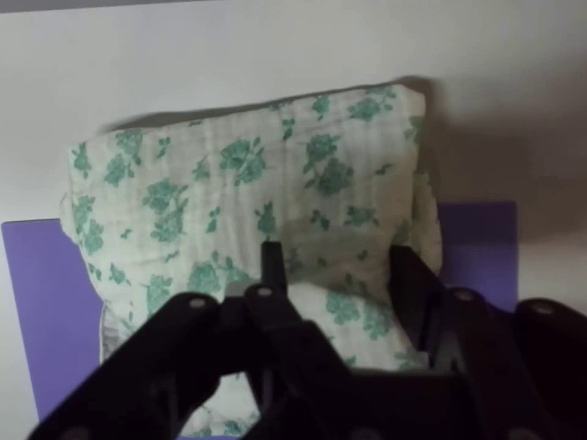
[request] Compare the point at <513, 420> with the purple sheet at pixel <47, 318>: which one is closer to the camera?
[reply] point at <513, 420>
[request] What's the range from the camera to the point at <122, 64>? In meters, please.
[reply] 0.212
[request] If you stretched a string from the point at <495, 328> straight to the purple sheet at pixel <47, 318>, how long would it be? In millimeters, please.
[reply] 234
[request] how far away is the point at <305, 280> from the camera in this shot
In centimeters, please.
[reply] 17.1
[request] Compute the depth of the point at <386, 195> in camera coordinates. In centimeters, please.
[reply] 17.0
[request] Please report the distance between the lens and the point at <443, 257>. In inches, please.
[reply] 8.2
